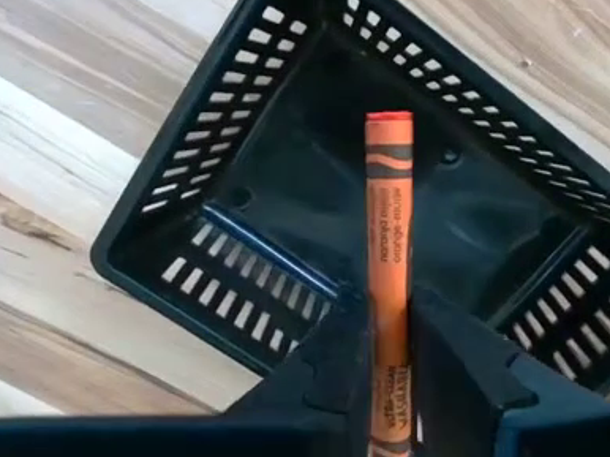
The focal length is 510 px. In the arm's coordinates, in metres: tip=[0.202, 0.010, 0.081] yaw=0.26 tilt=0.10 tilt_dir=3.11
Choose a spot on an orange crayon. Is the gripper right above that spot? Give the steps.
Orange crayon: at (389, 220)
Where the gripper would land: (400, 188)
Error right in the picture ~ -0.001 m
Error up in the picture ~ 0.022 m (measured parallel to the ground, though from here the point appears below the landing spot)
Picture right, in the arm's axes = (cos(yaw), sin(yaw)) = (cos(0.26), sin(0.26)) = (0.966, 0.257)
Picture up, in the arm's axes = (-sin(yaw), cos(yaw)) = (-0.257, 0.966)
Move = error right * picture right + error up * picture up = -0.001 * (0.966, 0.257) + 0.022 * (-0.257, 0.966) = (-0.007, 0.021) m
Target = tip + move = (0.202, 0.010) + (-0.007, 0.021) = (0.195, 0.031) m
Distance to move = sqrt((-0.007)**2 + 0.021**2) = 0.022 m
Lined up (within 0.02 m)? 0.022 >= 0.02, so no
